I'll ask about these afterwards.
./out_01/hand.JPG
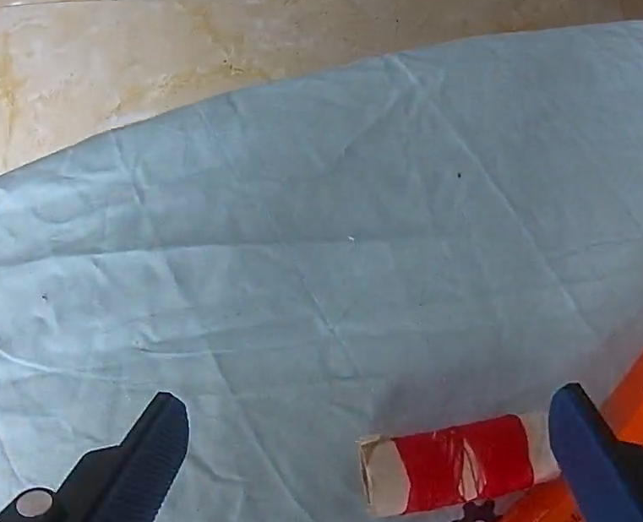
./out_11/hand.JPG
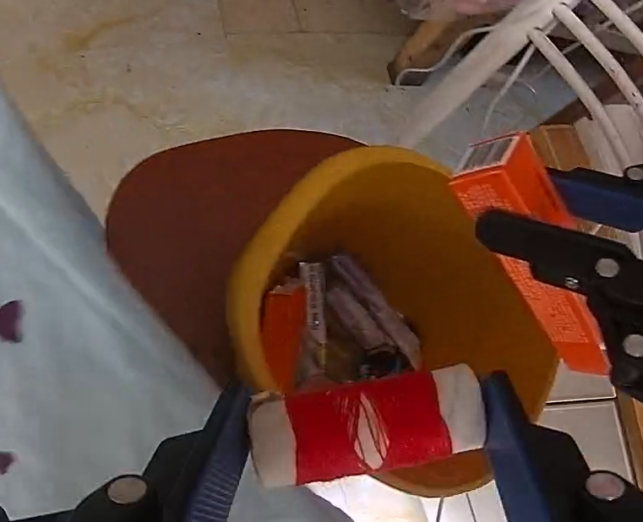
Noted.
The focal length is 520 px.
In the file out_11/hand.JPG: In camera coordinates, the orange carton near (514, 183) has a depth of 16.2 cm.
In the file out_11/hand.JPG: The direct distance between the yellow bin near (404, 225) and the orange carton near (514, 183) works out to 27.6 cm.
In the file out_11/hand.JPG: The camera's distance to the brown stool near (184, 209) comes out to 49.7 cm.
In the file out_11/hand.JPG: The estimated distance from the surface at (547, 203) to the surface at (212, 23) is 105.0 cm.
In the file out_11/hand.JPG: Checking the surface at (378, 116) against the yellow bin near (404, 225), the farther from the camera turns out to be the surface at (378, 116).
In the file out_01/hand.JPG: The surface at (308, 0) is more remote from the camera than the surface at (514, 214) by 88.8 cm.
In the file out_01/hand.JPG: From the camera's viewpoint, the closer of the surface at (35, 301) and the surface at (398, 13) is the surface at (35, 301).
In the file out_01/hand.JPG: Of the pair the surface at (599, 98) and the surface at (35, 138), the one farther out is the surface at (35, 138).
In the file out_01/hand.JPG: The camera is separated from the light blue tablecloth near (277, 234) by 14.5 cm.
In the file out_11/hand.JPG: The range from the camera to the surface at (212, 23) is 103.5 cm.
